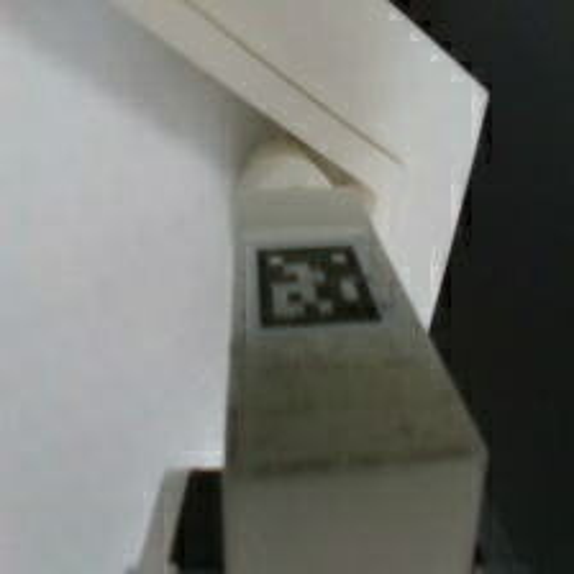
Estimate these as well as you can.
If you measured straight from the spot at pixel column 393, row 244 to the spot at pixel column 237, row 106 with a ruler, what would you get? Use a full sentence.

As the crow flies, the spot at pixel column 393, row 244 to the spot at pixel column 237, row 106 is 0.056 metres.

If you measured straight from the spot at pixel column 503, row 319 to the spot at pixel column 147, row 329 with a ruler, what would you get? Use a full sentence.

As the crow flies, the spot at pixel column 503, row 319 to the spot at pixel column 147, row 329 is 0.142 metres.

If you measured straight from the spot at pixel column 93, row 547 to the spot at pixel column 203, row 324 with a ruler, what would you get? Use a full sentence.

As the crow flies, the spot at pixel column 93, row 547 to the spot at pixel column 203, row 324 is 0.062 metres.

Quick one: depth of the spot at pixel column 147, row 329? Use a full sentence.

Along the camera's viewing axis, the spot at pixel column 147, row 329 is 0.139 metres out.

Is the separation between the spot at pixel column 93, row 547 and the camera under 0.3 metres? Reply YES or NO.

YES

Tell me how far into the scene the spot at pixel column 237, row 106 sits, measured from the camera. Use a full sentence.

The distance between the lens and the spot at pixel column 237, row 106 is 0.132 metres.

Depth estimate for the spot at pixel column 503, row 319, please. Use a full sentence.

Relative to the camera, the spot at pixel column 503, row 319 sits at a depth of 0.171 metres.

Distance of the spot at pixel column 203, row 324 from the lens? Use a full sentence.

Relative to the camera, the spot at pixel column 203, row 324 sits at a depth of 0.143 metres.

